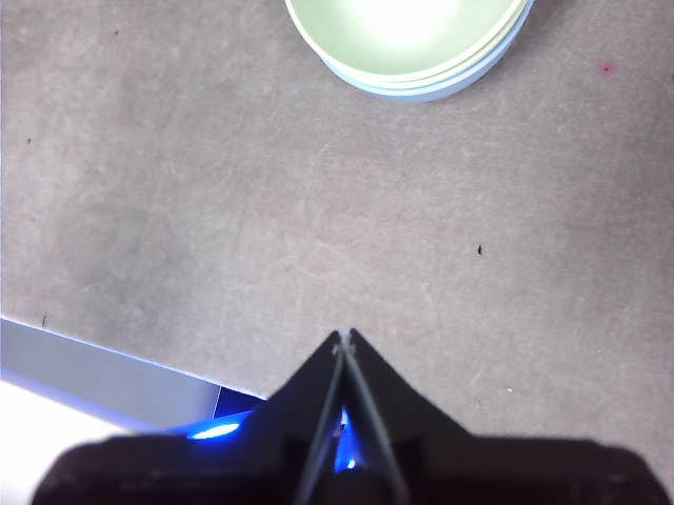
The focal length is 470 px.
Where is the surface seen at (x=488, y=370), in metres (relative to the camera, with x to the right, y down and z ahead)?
(0.088, 0.074, 0.295)

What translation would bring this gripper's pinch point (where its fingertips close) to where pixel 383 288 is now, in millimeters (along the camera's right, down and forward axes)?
(26, 0, 185)

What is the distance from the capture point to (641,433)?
0.269 metres

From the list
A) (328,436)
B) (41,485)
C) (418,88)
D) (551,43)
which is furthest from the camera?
(551,43)

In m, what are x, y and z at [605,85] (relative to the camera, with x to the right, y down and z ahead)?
(0.158, -0.101, 0.290)

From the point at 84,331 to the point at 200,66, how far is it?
0.230 metres

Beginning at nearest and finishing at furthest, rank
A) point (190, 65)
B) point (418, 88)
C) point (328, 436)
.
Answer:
point (328, 436) < point (418, 88) < point (190, 65)

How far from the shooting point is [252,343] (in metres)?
0.342

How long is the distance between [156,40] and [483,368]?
0.355 m

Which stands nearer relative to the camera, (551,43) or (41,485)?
(41,485)

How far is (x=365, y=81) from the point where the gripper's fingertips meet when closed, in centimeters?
18.1

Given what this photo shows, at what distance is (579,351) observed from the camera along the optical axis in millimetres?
281

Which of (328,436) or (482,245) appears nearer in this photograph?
(328,436)

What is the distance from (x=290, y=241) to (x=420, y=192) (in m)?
0.099

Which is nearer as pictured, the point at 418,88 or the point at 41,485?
the point at 41,485

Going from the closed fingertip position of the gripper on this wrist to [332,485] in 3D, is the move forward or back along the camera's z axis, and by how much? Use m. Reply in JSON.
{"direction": "back", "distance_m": 0.057}

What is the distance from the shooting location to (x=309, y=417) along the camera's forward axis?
8.5cm

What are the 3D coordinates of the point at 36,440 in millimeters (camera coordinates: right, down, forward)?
(-255, 157, 392)

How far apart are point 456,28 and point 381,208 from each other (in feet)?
0.421

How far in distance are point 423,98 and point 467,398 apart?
18.5cm

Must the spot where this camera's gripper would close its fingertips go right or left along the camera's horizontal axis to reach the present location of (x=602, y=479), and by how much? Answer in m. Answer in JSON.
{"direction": "right", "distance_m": 0.029}

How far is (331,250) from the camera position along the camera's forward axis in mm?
332

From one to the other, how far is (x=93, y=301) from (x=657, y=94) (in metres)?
0.421

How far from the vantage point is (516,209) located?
0.299m

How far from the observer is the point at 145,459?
0.054 m

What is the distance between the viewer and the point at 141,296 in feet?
1.215

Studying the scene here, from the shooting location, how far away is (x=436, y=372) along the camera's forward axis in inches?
11.95
